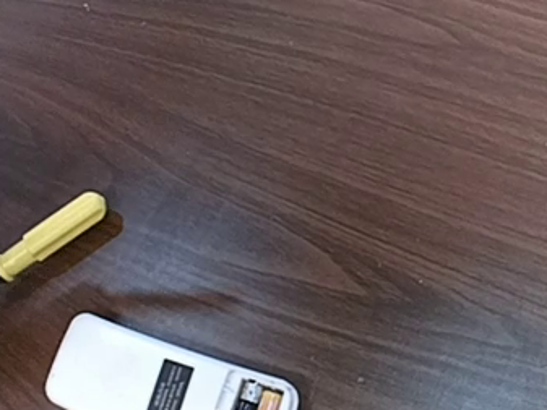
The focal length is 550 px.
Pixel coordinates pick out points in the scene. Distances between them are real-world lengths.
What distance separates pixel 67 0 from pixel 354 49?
29.8cm

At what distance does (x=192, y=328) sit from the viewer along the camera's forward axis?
29.0 cm

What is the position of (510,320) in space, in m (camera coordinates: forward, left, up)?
(0.251, -0.115, -0.058)

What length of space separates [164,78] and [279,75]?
88 mm

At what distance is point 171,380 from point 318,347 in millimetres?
75

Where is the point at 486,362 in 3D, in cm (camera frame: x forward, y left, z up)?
(24.4, -10.0, -7.7)

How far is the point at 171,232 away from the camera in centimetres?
32.4

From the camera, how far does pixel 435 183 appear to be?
0.298 metres

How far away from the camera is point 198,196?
13.06 inches

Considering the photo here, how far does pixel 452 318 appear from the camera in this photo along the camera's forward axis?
0.259m

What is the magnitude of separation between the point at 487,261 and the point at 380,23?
0.633ft

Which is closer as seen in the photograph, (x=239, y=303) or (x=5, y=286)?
(x=239, y=303)

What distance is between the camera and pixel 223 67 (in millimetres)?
384

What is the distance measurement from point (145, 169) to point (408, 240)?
17.4 centimetres

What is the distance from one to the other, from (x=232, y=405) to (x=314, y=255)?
3.63 inches

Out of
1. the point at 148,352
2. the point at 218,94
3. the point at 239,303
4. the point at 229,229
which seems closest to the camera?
the point at 148,352

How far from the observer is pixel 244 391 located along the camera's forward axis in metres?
0.251

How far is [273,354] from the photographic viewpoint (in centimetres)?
27.3

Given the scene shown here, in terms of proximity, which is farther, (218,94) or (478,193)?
(218,94)

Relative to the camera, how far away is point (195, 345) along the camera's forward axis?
0.284m

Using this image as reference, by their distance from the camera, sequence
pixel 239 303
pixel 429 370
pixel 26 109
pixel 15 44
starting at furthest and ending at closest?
pixel 15 44, pixel 26 109, pixel 239 303, pixel 429 370

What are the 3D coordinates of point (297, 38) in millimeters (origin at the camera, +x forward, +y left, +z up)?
(382, -16, 119)

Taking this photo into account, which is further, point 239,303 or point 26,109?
point 26,109
